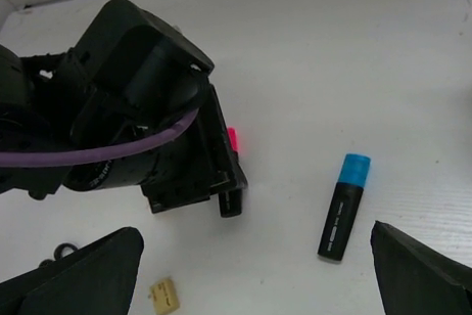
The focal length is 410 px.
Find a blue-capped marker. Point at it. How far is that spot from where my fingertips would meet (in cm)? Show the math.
Where the fingertips would meet: pixel (255, 234), depth ≈ 14.9 cm
Blue-capped marker: pixel (345, 199), depth ≈ 38.6 cm
Ahead = object depth - fingertip depth = 38.6 - 14.9 = 23.7 cm
Right of the fingertips ≈ 7.8 cm
Down from the fingertips ≈ -0.2 cm
Distance = sqrt(ahead^2 + right^2 + down^2) = sqrt(23.7^2 + 7.8^2 + (-0.2)^2) = 25.0 cm
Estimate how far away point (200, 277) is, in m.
0.422
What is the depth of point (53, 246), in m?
0.511
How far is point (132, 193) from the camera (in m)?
0.501
